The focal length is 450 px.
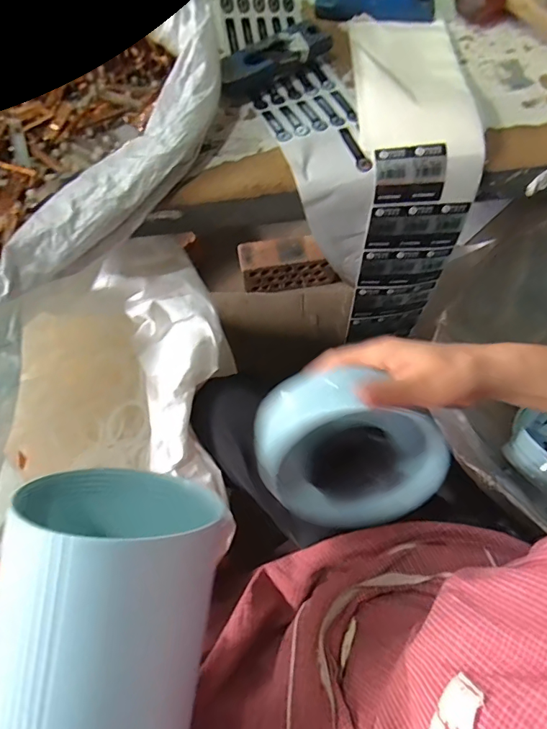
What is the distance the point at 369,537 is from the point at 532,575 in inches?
8.36

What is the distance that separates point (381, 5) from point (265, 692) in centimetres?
70.8

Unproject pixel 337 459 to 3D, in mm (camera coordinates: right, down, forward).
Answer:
(49, 73, 341)

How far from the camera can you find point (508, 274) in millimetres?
614

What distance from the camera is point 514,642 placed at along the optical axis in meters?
0.201

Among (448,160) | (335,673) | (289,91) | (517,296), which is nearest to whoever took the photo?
(335,673)

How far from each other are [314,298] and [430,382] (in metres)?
0.797

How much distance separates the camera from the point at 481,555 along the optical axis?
378 millimetres

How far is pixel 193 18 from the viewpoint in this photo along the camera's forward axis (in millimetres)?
398

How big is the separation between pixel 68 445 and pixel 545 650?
1.641 ft

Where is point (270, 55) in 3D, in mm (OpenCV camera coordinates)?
(-3, -318, 459)

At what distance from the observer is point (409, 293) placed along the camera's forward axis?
21.76 inches

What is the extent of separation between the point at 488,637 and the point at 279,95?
498 millimetres

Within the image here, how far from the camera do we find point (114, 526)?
35.1 centimetres

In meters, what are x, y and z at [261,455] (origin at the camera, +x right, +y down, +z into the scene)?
(-0.009, 0.068, 0.334)

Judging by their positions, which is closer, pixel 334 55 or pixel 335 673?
pixel 335 673

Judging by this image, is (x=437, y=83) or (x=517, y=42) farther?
(x=517, y=42)

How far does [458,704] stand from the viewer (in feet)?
0.652

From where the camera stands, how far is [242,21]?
0.477 meters

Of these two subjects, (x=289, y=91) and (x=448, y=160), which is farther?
(x=289, y=91)

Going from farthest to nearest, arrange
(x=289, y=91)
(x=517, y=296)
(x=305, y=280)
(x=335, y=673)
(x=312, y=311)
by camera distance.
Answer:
(x=305, y=280) > (x=312, y=311) > (x=517, y=296) > (x=289, y=91) > (x=335, y=673)

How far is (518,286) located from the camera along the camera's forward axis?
0.635 meters

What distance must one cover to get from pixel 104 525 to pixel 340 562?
0.722 feet
